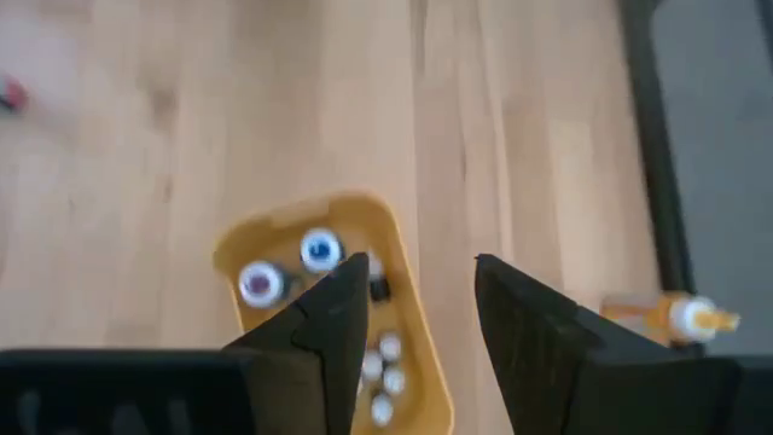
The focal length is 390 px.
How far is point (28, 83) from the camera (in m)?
0.385
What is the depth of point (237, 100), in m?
0.392
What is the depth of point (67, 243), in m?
0.359
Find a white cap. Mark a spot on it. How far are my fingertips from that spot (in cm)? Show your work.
Where the fingertips would meet: at (423, 283), depth ≈ 10.9 cm
White cap: at (261, 271), depth ≈ 26.6 cm
Ahead = object depth − fingertip depth = 26.6 − 10.9 = 15.7 cm
Right of the fingertips ≈ -9.5 cm
Down from the fingertips ≈ 1.9 cm
Straight-line distance = √(ahead² + right² + down²) = √(15.7² + (-9.5)² + 1.9²) = 18.4 cm
